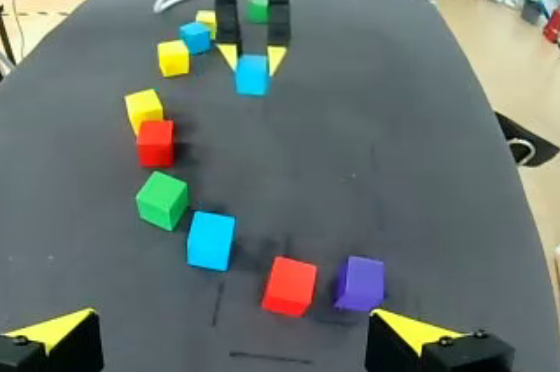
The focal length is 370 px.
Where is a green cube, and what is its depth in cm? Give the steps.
Pixel: (163, 198)
Opposite edges: (151, 223), (172, 179)
Size in pixels = sqrt((172 - 151)^2 + (223 - 179)^2) = 49 px
Real size: about 3.9 cm
Distance from the camera = focal length * real size / size in pixels = 370 * 3.9 / 49 = 29.4 cm
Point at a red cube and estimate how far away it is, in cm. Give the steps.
Pixel: (293, 282)
Opposite edges: (267, 282), (313, 293)
Size in pixels = sqrt((313 - 267)^2 + (293 - 282)^2) = 47 px
Real size: about 3.1 cm
Distance from the camera = focal length * real size / size in pixels = 370 * 3.1 / 47 = 24.4 cm
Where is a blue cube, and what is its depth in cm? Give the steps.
Pixel: (210, 233)
Opposite edges: (205, 268), (215, 213)
Size in pixels = sqrt((215 - 205)^2 + (268 - 213)^2) = 56 px
Real size: about 4.1 cm
Distance from the camera = focal length * real size / size in pixels = 370 * 4.1 / 56 = 27.1 cm
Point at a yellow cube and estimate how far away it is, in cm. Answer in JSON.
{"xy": [144, 107], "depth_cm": 33.6}
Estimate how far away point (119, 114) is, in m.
0.370
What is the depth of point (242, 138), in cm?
35.9
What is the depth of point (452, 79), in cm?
47.2
